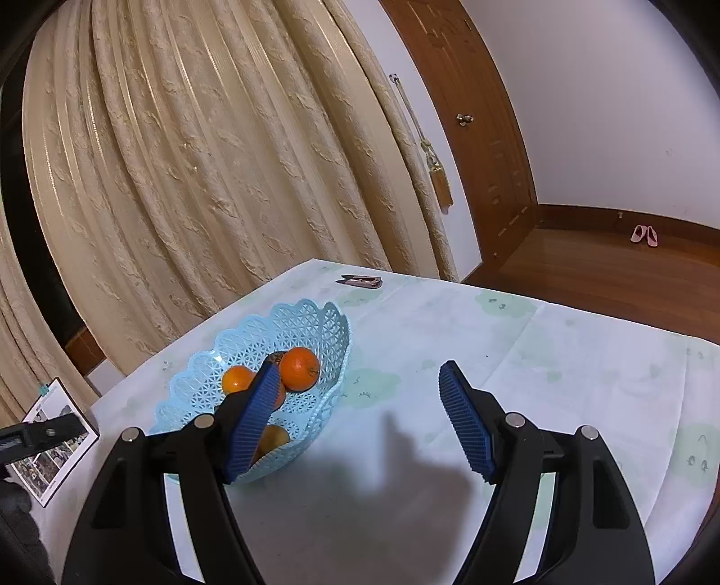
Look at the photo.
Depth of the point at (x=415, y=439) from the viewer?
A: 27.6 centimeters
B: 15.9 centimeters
B
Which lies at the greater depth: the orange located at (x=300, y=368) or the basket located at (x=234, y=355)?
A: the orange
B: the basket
B
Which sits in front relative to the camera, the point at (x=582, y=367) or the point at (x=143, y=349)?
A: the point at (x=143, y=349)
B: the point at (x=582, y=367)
B
